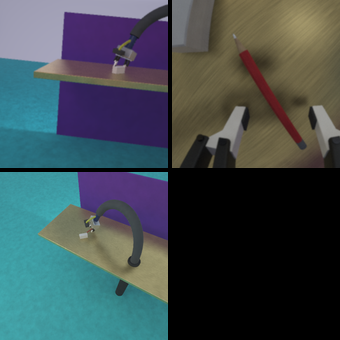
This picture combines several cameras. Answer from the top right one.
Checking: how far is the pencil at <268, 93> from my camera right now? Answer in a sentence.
The pencil at <268, 93> appears at a camera distance of 8.6 centimetres.
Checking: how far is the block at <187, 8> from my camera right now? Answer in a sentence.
The block at <187, 8> appears at a camera distance of 5.0 centimetres.
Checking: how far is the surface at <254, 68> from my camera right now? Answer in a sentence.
The surface at <254, 68> appears at a camera distance of 8.3 centimetres.
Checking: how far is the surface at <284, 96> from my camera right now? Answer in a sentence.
The surface at <284, 96> appears at a camera distance of 9.3 centimetres.
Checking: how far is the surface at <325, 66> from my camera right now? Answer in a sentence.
The surface at <325, 66> appears at a camera distance of 8.9 centimetres.
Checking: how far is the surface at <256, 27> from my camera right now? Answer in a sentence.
The surface at <256, 27> appears at a camera distance of 8.5 centimetres.
